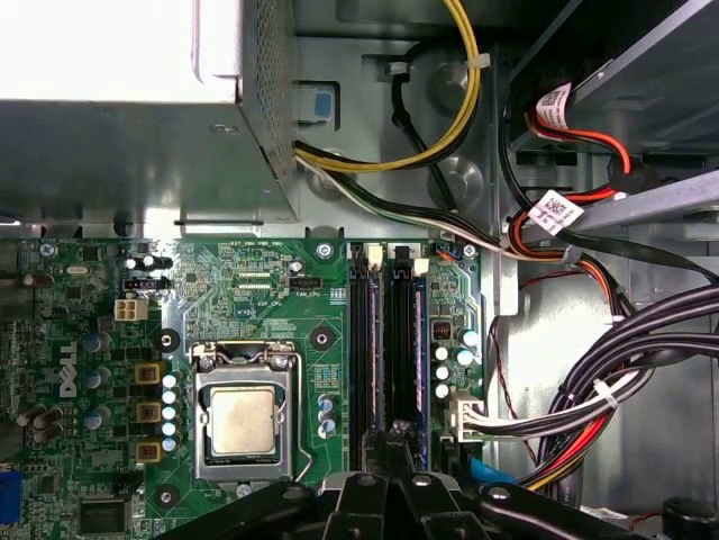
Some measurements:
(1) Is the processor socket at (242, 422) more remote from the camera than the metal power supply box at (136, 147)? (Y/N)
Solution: Y
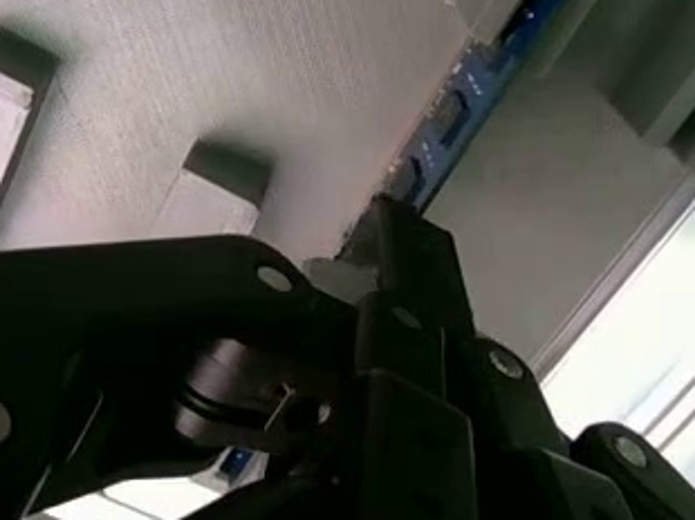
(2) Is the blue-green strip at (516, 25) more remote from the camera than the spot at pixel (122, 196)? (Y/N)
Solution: N
